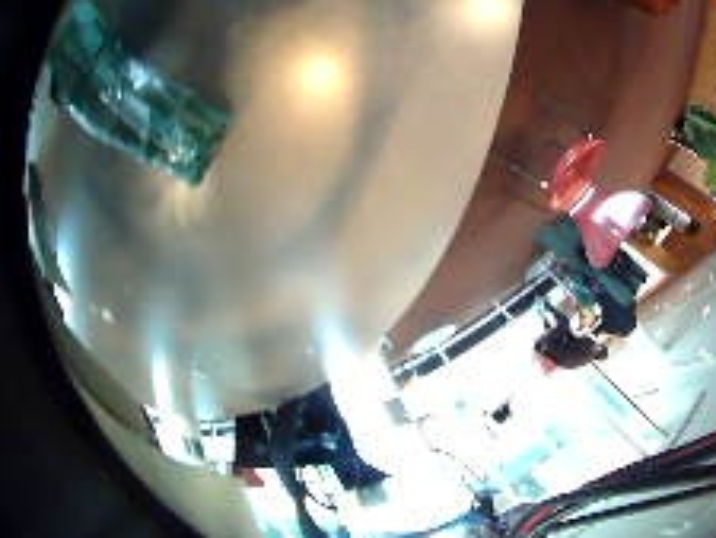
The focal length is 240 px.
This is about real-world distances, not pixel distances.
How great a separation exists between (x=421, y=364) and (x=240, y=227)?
3524 mm

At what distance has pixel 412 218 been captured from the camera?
0.490ft

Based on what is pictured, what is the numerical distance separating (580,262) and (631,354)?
4.305 meters

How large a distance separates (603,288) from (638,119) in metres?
1.989

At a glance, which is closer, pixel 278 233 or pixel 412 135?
pixel 412 135

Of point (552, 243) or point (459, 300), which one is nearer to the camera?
point (552, 243)

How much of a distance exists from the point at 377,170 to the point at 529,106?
50.76 inches

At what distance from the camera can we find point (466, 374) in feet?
11.198

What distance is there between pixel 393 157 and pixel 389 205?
0.102 ft

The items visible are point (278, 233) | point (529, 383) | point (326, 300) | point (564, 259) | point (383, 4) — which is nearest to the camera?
point (383, 4)

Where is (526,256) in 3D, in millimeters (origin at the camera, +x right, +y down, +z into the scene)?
(1782, -27, 2196)

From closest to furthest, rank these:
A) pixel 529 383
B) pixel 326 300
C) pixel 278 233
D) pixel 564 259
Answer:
pixel 278 233
pixel 326 300
pixel 564 259
pixel 529 383

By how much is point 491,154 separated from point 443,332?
2.395 metres

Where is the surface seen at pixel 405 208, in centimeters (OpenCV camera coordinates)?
(2.8, -3.6, 14.1)

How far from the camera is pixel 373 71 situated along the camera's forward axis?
7.6 centimetres

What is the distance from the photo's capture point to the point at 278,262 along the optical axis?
0.493 feet

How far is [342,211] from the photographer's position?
0.432 feet

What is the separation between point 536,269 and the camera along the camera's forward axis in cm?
263.5

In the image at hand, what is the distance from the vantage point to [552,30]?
0.443 meters

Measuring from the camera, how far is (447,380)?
3499mm

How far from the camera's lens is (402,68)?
0.249ft

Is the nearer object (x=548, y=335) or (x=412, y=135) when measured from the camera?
(x=412, y=135)

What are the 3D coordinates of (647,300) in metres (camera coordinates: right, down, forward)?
(6.107, 1.535, 2.959)
